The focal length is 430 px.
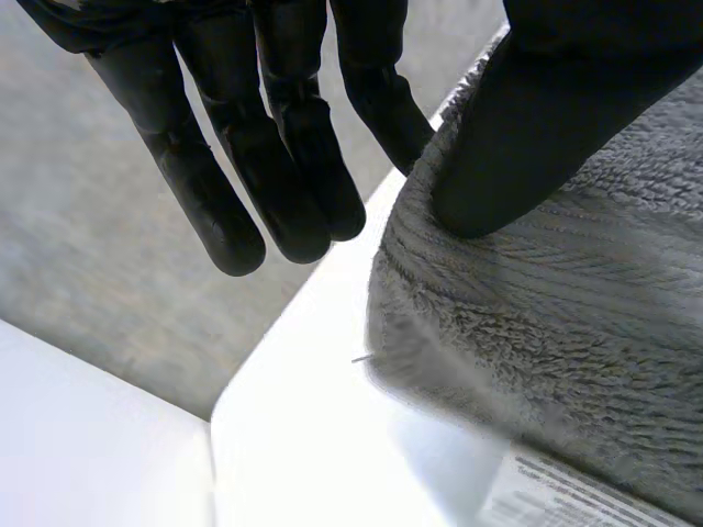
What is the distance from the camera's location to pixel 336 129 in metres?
0.640

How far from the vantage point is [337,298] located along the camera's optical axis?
1.820 ft

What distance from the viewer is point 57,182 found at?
52.6cm

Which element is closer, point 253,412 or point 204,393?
point 253,412

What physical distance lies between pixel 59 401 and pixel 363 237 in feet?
1.366

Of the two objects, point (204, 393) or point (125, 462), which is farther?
point (204, 393)

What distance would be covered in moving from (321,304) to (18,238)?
15.06 inches

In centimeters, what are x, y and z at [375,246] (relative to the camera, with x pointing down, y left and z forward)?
(-2.7, -3.0, 56.9)

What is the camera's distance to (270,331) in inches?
26.05

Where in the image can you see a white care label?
[572, 500]

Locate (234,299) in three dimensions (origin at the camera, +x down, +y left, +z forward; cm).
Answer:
(4.7, 17.5, 64.0)

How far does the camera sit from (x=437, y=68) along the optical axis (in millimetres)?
679

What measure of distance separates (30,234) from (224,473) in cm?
37.8

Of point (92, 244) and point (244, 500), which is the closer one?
point (244, 500)

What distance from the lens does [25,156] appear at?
509 millimetres

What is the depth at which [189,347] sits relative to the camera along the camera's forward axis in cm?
63.2

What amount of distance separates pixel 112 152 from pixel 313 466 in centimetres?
44.8

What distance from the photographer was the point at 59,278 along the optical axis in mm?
550
